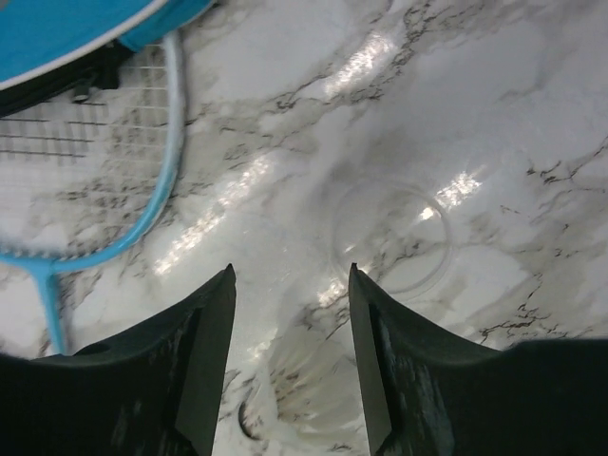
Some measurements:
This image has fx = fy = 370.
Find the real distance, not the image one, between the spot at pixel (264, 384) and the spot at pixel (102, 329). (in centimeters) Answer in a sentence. The distance from the spot at pixel (264, 384) to the spot at pixel (102, 329) is 11.4 cm.
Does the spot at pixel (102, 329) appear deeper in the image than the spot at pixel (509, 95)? Yes
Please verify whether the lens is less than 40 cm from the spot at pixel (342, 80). Yes
